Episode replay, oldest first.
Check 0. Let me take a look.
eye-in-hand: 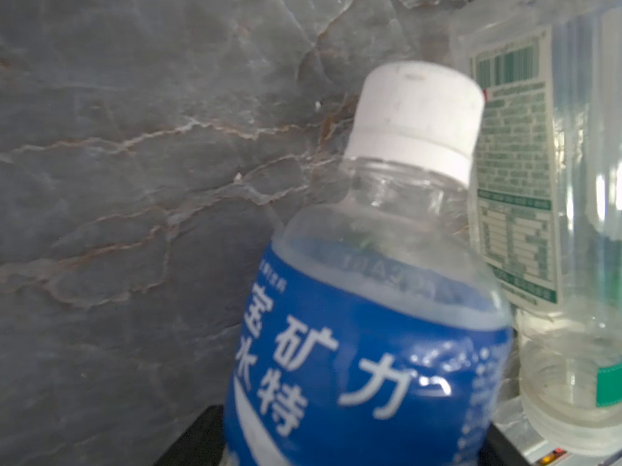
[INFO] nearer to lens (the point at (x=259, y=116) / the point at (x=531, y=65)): the point at (x=531, y=65)
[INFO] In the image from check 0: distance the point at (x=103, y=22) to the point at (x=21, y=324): 77 millimetres
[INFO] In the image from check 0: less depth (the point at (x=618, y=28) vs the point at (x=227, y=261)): the point at (x=618, y=28)
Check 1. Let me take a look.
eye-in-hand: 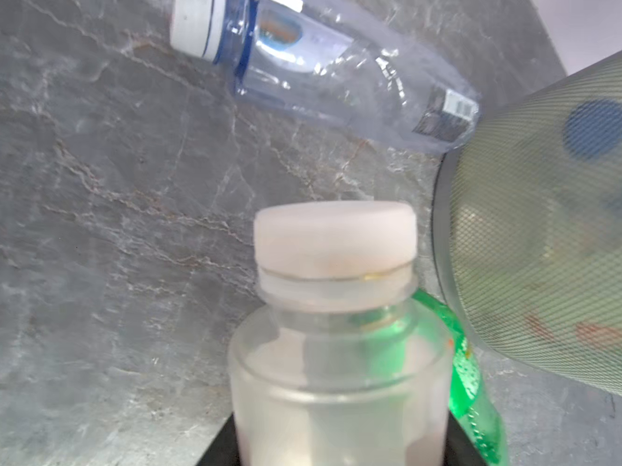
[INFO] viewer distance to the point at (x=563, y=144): 179 millimetres
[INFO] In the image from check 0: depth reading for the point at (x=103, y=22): 88 millimetres
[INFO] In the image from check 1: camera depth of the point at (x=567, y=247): 171 millimetres
